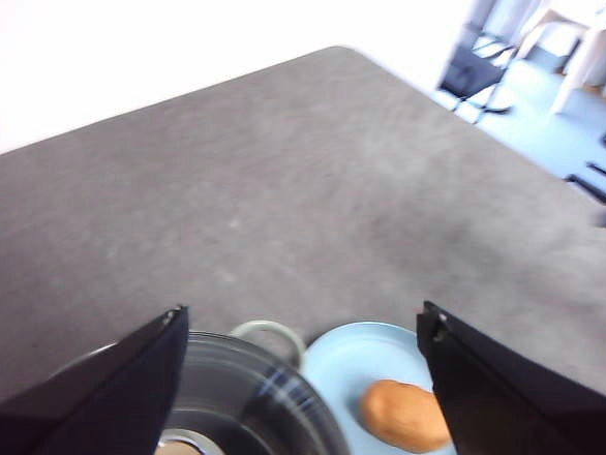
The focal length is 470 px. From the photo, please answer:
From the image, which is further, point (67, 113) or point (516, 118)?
point (516, 118)

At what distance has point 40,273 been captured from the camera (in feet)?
1.76

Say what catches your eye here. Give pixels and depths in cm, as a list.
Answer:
- potato [405,415]: 44.5 cm

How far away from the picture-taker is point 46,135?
0.69 meters

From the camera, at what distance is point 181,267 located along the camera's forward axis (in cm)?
57.9

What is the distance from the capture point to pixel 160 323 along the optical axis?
11.6 centimetres

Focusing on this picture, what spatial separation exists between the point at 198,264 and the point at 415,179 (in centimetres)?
39.9

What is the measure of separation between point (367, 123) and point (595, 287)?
45.7 centimetres

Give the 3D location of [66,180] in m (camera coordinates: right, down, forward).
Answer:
(-0.319, -0.064, 0.639)

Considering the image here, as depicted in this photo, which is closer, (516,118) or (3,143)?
(3,143)

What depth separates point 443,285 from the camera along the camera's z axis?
0.64m

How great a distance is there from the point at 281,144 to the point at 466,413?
0.71 metres

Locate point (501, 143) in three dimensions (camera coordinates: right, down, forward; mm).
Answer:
(384, -164, 912)

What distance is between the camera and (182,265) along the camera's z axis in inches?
22.92

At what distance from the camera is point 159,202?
646mm

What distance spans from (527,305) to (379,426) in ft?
1.03

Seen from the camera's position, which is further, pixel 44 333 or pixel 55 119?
pixel 55 119

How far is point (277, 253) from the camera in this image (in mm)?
625
